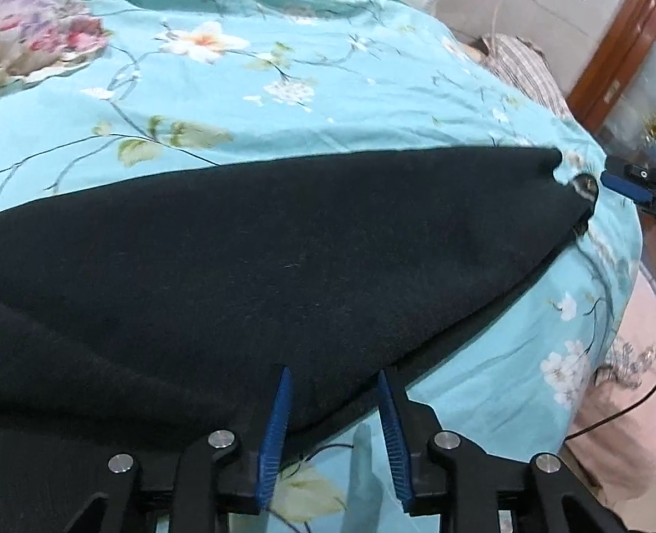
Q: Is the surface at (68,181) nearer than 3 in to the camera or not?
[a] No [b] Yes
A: [a] No
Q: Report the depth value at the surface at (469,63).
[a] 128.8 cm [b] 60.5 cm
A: [b] 60.5 cm
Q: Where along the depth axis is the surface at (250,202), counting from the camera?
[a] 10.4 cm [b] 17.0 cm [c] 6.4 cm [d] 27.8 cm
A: [b] 17.0 cm
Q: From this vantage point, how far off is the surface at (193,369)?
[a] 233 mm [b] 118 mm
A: [b] 118 mm
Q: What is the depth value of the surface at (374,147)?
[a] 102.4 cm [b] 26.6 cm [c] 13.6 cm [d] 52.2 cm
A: [b] 26.6 cm
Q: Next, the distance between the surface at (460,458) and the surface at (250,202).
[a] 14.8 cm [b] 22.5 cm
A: [a] 14.8 cm
